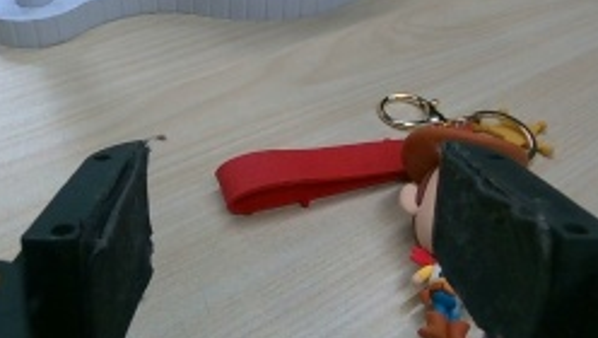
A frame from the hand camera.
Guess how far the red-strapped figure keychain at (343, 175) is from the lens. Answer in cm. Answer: around 19.1 centimetres
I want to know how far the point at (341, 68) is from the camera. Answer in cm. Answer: around 25.8 centimetres
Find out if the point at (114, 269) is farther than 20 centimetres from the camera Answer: no
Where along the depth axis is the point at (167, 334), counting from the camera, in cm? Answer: around 15.0 centimetres
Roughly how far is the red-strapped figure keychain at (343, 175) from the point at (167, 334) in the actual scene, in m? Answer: around 0.081 metres
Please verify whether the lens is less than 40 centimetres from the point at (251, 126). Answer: yes
